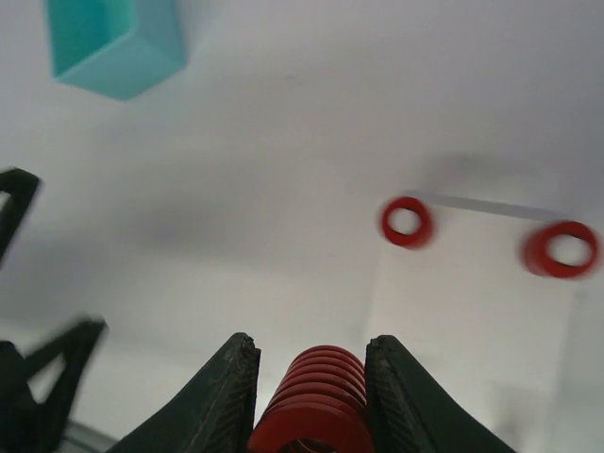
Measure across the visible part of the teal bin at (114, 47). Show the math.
Physical size ≈ 12.9 cm
Opposite edges: (51, 50), (184, 50)
Apparent size = 184 - 51 = 133 px
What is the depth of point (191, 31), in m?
0.38
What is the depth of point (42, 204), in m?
0.44
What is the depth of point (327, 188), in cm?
30.6
